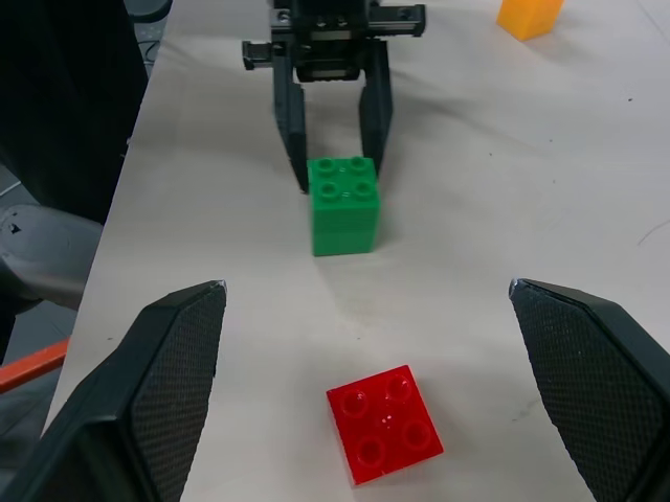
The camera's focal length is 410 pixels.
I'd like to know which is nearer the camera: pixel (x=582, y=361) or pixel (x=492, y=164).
pixel (x=582, y=361)
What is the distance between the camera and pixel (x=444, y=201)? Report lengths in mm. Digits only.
214
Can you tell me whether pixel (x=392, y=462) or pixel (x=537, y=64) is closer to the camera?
pixel (x=392, y=462)
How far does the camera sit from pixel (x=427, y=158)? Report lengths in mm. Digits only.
228
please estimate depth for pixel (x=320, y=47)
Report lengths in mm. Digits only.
206
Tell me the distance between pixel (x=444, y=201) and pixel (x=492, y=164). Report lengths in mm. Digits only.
40
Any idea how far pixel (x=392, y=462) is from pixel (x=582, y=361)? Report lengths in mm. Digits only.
81
